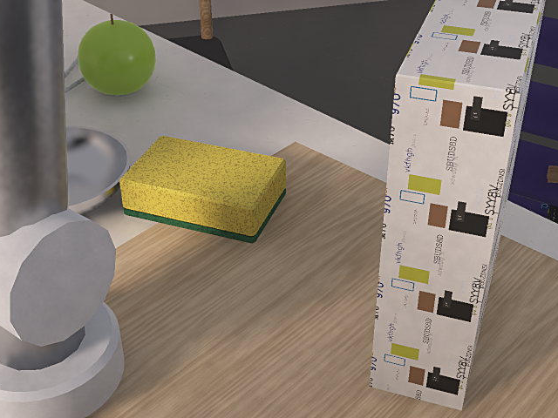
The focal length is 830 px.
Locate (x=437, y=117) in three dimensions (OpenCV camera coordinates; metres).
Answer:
(0.075, -0.043, 0.397)

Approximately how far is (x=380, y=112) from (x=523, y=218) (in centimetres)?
200.5

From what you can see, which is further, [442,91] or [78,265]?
[78,265]

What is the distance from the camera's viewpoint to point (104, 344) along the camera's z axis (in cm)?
50.0

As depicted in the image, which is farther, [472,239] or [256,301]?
[256,301]

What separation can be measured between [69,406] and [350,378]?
17.4cm

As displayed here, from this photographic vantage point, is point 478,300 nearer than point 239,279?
Yes

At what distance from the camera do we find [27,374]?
0.481 metres

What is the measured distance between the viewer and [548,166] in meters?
1.997

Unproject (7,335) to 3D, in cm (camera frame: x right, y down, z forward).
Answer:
(-15.4, 7.2, 46.7)

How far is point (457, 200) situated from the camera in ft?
1.375

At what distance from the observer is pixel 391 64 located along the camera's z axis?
2.914m

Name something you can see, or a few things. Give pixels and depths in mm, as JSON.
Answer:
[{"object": "box", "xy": [449, 191], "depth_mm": 418}, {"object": "sponge", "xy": [205, 188], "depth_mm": 636}]

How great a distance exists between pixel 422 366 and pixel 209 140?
34.5 centimetres

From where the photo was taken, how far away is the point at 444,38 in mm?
423

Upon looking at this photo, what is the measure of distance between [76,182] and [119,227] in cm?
7.5

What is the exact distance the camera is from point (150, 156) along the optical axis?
2.212ft

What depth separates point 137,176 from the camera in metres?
0.650
